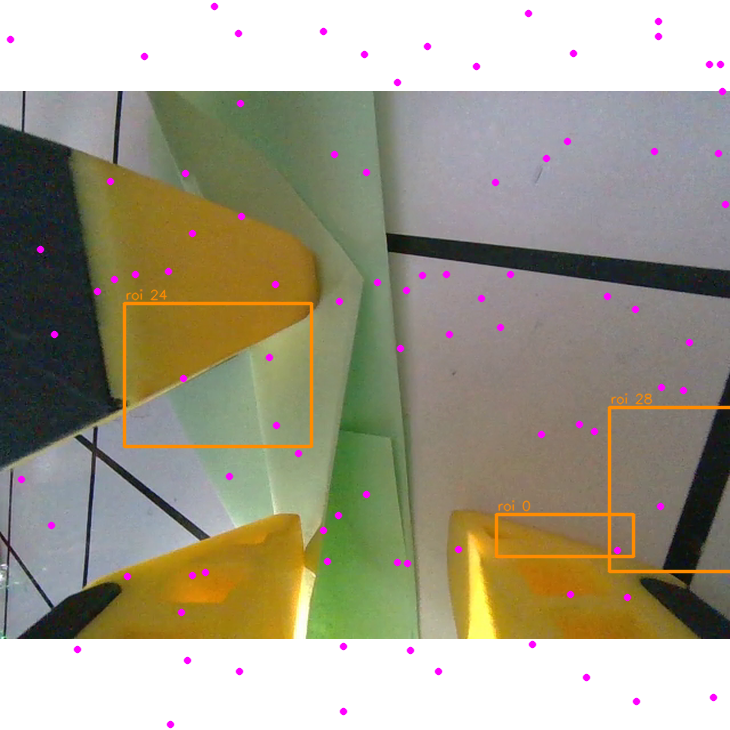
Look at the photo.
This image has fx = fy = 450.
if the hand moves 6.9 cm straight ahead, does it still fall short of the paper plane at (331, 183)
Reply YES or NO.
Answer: NO
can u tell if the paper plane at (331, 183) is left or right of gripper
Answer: Left
